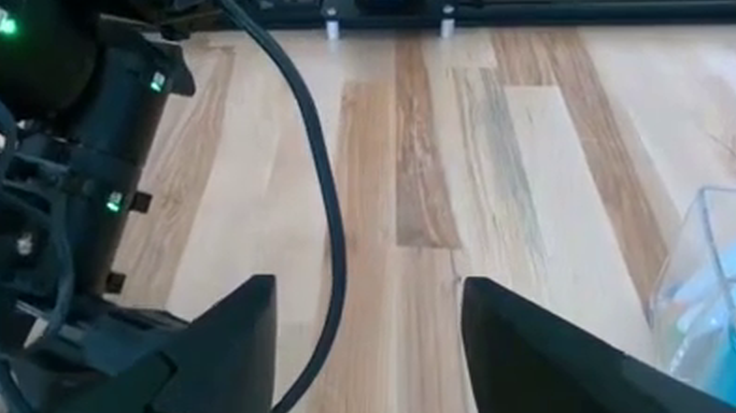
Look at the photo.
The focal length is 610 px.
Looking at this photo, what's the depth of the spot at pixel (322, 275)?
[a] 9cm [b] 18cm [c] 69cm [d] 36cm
d
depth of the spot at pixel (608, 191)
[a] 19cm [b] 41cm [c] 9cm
b
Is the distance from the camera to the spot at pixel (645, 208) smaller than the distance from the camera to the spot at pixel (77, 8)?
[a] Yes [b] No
b
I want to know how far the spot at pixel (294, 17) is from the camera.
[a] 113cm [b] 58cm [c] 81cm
b
